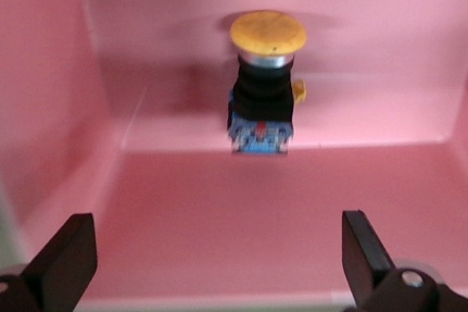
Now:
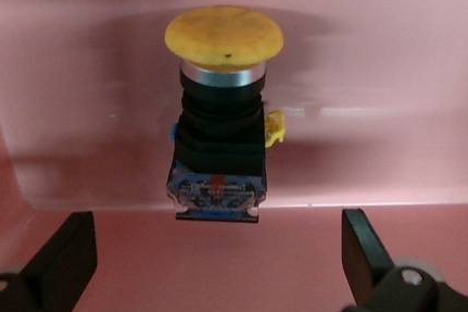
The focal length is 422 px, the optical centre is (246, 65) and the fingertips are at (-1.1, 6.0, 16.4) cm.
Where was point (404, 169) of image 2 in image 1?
[386, 118]
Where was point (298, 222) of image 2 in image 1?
[313, 156]
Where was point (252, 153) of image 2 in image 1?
[284, 108]
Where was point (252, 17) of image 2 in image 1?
[285, 20]
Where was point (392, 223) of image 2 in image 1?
[378, 158]
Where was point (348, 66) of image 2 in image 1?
[348, 49]
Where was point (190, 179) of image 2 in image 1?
[244, 125]
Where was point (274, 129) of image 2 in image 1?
[298, 93]
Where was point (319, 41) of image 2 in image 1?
[329, 32]
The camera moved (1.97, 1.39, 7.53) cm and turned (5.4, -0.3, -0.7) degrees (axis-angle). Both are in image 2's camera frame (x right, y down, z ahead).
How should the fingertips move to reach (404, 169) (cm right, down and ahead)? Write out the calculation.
Match in image 1: (386, 118)
Lens distortion: small
With the camera's turn undone = (386, 118) rotated by (-5.4, 0.3, 0.7) degrees = (390, 161)
Disparity in x = 390 - 404 = -14 px
Pixels from centre = 390 - 246 = 144 px
Depth = (focal length * move right - pixels from centre * move ahead) / disparity = (422 * 1.97 - 144 * 7.53) / (-14) = (831.34 - 1084.32) / (-14) = -252.98 / (-14) = 18.1 cm
Right of the camera = (x - centre x) * depth / focal length = (404 - 246) * 18.1 / 422 = 6.8 cm
Down from the camera = (y - centre y) * depth / focal length = (169 - 65) * 18.1 / 422 = 4.5 cm
From the fingertips = (right, down, depth) - fingertips = (6.8, 4.5, 18.1) - (-1.1, 6.0, 16.4) = (7.9, -1.5, 1.7) cm
Is that point where the fingertips would close? no
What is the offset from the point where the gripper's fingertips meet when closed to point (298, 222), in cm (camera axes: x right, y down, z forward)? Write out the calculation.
Match in image 1: (313, 156)
Lens distortion: small
With the camera's turn undone = (313, 156) rotated by (-5.4, 0.3, 0.7) degrees = (316, 200)
Disparity in y = 200 - 222 = -22 px
Pixels from centre = 200 - 65 = 135 px
Depth = (focal length * move down - pixels from centre * move ahead) / disparity = (422 * 1.39 - 135 * 7.53) / (-22) = (586.58 - 1016.55) / (-22) = -429.97 / (-22) = 19.5 cm
Right of the camera = (x - centre x) * depth / focal length = (298 - 246) * 19.5 / 422 = 2.4 cm
Down from the camera = (y - centre y) * depth / focal length = (222 - 65) * 19.5 / 422 = 7.3 cm
From the fingertips = (right, down, depth) - fingertips = (2.4, 7.3, 19.5) - (-1.1, 6.0, 16.4) = (3.5, 1.3, 3.1) cm
Is that point where the fingertips would close? no
